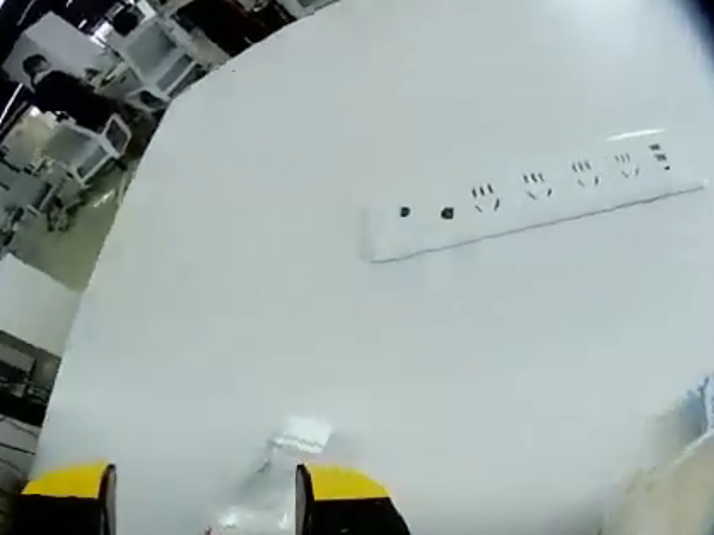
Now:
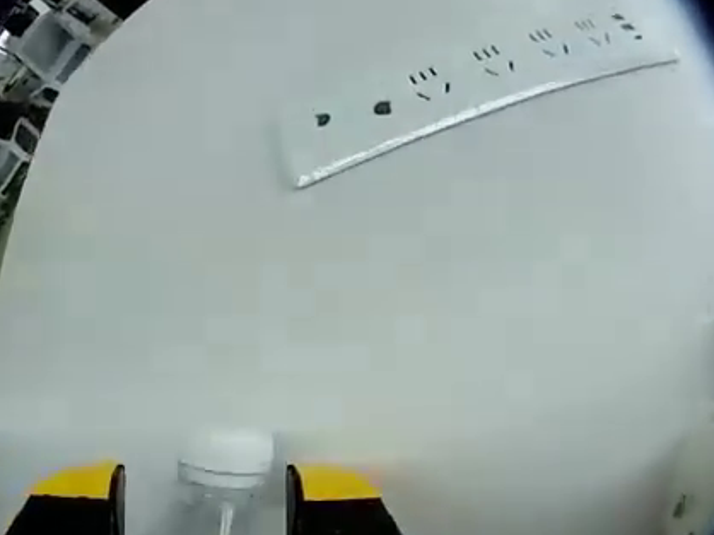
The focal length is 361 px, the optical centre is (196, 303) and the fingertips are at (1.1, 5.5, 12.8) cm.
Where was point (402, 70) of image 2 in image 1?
[467, 183]
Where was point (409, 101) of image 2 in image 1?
[467, 211]
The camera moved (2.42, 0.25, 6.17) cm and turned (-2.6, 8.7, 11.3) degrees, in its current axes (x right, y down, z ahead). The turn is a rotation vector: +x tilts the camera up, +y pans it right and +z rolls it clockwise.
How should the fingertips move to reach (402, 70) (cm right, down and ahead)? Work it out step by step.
Match in image 1: (467, 183)
Lens distortion: too large to triangulate
Estimated depth ≈ 14.1 cm
Right of the camera ≈ 11.1 cm
Down from the camera ≈ -12.6 cm
From the fingertips = (right, down, depth) - fingertips = (11.1, -12.6, 14.1) - (1.1, 5.5, 12.8) = (10.0, -18.1, 1.3) cm
Is that point where the fingertips would close? no
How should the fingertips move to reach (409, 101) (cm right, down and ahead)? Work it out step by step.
Match in image 1: (467, 211)
Lens distortion: too large to triangulate
Estimated depth ≈ 13.6 cm
Right of the camera ≈ 10.6 cm
Down from the camera ≈ -10.1 cm
From the fingertips = (right, down, depth) - fingertips = (10.6, -10.1, 13.6) - (1.1, 5.5, 12.8) = (9.5, -15.6, 0.8) cm
Is that point where the fingertips would close? no
